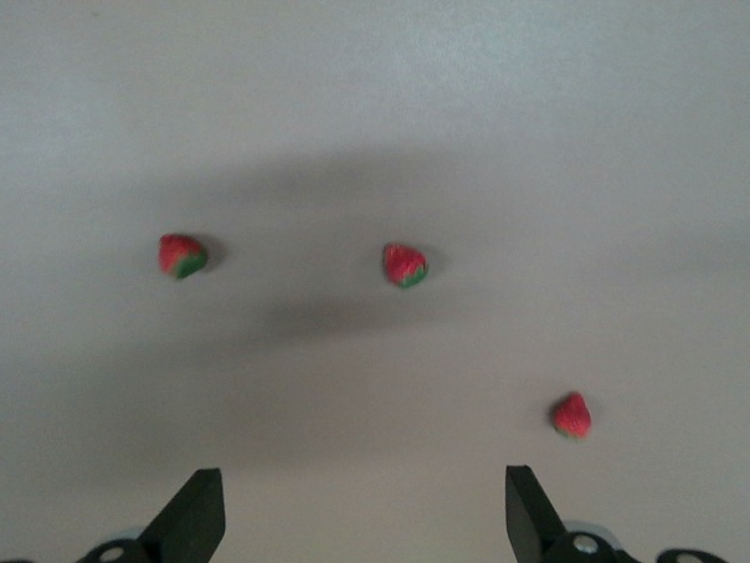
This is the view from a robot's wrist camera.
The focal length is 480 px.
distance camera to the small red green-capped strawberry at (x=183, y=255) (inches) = 14.3
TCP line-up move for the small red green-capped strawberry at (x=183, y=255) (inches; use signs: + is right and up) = [-5.9, 2.8]
